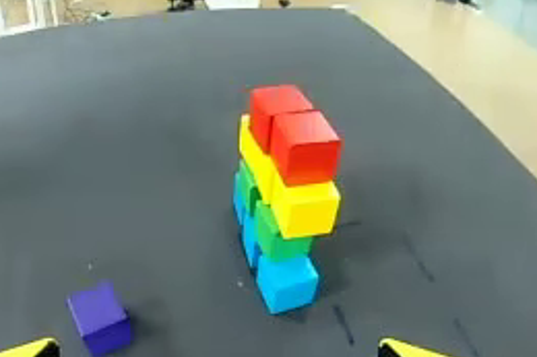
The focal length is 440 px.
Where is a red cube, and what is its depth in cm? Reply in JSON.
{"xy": [306, 145], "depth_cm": 22.8}
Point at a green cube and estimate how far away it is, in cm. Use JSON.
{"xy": [273, 244], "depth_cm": 26.6}
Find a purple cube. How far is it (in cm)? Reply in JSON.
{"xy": [100, 316], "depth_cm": 24.1}
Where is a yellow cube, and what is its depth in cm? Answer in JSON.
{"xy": [306, 209], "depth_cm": 24.0}
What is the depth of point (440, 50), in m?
2.61
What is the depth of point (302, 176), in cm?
23.9
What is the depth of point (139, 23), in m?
0.66
